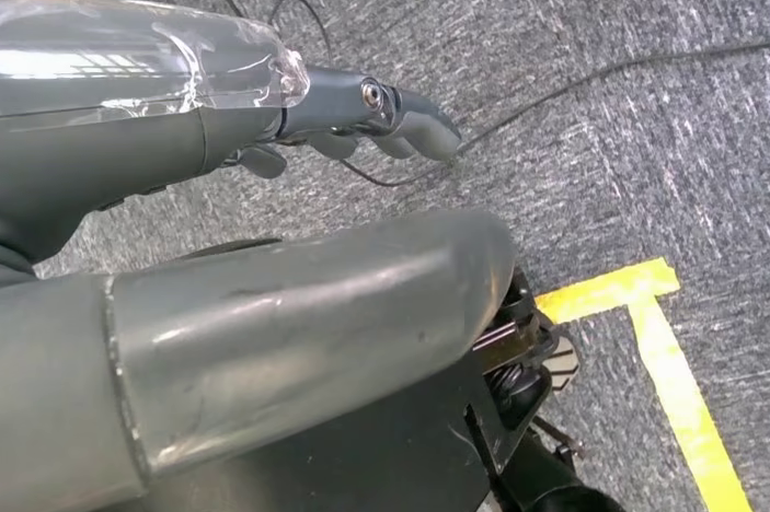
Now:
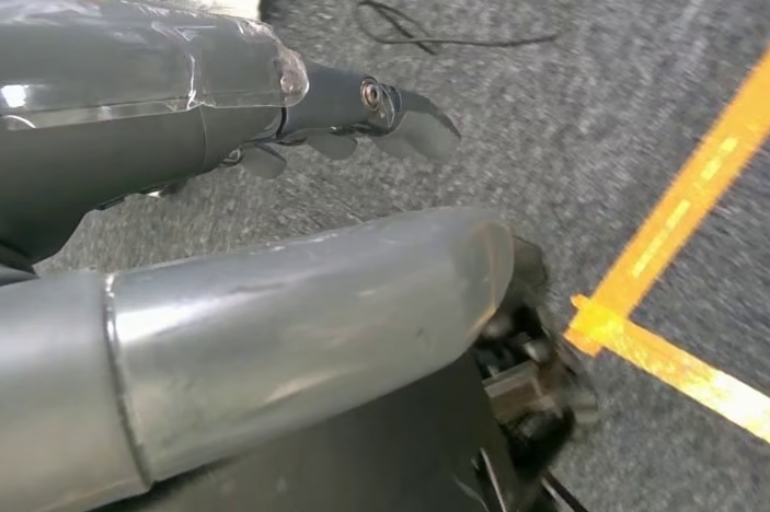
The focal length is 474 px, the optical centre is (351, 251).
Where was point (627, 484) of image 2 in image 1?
[604, 421]
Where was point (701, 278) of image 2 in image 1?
[642, 217]
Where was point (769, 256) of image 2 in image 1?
[698, 187]
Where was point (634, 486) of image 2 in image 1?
[611, 422]
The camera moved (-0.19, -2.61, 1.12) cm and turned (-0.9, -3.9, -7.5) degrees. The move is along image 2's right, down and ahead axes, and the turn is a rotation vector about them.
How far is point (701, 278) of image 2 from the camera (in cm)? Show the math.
Same point in image 1: (642, 217)
Lens distortion: small
With the camera's turn undone = (642, 217) rotated by (0.9, 3.9, 7.5) degrees = (691, 250)
Shift in y = 250 - 278 = -28 px
Pixels from centre = 250 - 251 = -1 px
Depth = (focal length × move down - pixels from centre × move ahead) / shift = (474 × (-2.61) - (-1) × 1.12) / (-28) = (-1237.14 - (-1.12)) / (-28) = -1236.02 / (-28) = 44.1 cm
